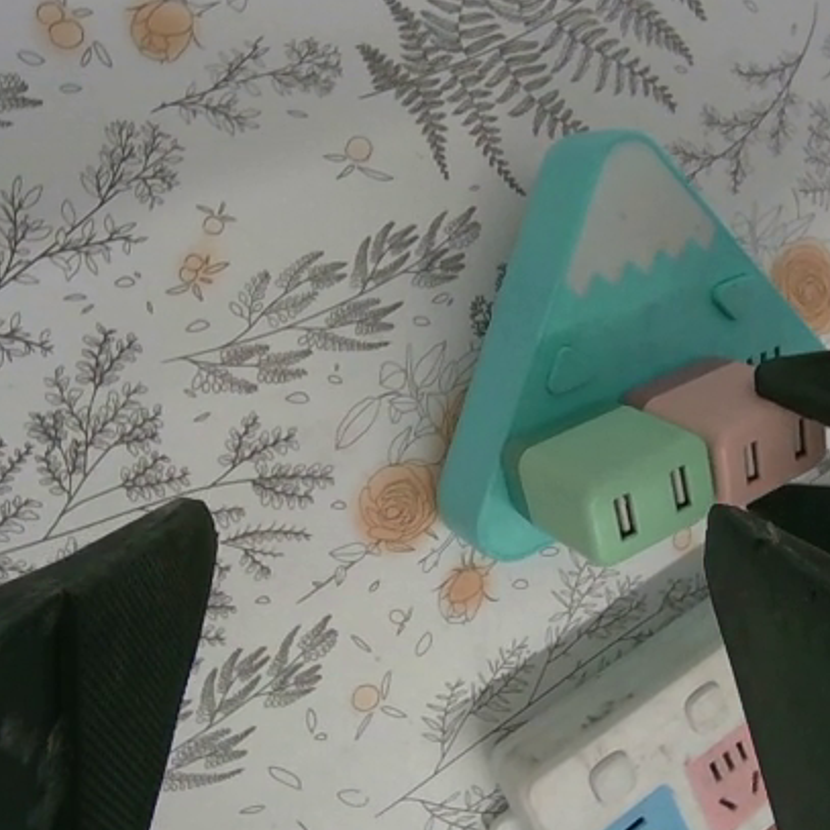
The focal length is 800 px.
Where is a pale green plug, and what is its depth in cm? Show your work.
Location: (616, 482)
Opposite edges: (533, 520), (706, 447)
Size in pixels = √((706 − 533)² + (520 − 447)²) = 188 px
True size ≈ 5.1 cm
Distance = focal length × true size / size in pixels = 800 × 5.1 / 188 = 21.7 cm
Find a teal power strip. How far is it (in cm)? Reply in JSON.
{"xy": [631, 284], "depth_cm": 24.3}
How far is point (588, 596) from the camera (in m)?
0.294
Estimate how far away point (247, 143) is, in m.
0.243
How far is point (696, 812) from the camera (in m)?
0.279
